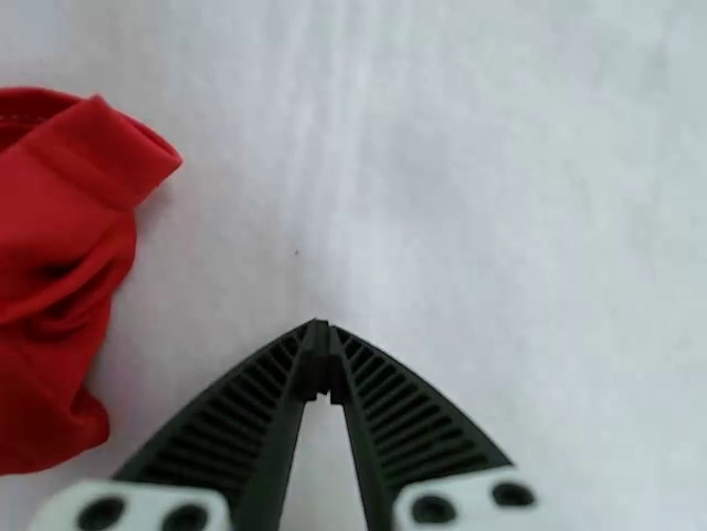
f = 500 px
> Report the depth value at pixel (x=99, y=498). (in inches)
Looks like 2.8 inches.
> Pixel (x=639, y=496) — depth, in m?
About 0.133 meters.
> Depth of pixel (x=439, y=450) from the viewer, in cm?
Close to 8.6 centimeters.
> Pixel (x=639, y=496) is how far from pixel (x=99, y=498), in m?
That's roughly 0.131 meters.
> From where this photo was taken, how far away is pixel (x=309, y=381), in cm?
Looks like 11.8 centimeters.
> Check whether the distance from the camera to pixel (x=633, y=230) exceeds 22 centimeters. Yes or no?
no
